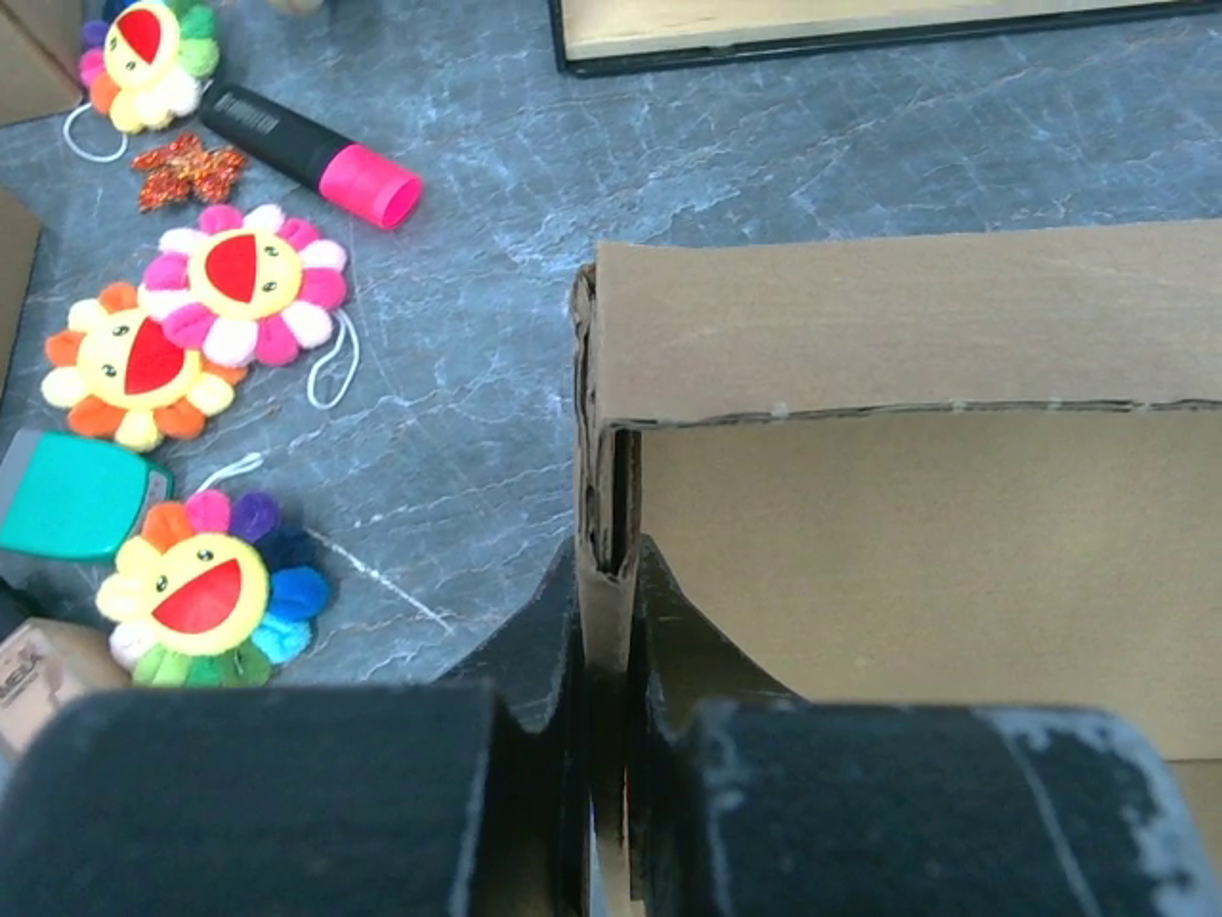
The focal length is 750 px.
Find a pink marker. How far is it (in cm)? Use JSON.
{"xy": [358, 180], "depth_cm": 29.4}
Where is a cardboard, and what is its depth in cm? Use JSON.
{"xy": [48, 86], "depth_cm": 32.0}
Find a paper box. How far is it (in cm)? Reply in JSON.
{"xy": [923, 463], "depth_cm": 16.0}
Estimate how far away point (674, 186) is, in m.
0.31
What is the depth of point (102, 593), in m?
0.24
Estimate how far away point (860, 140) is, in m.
0.31
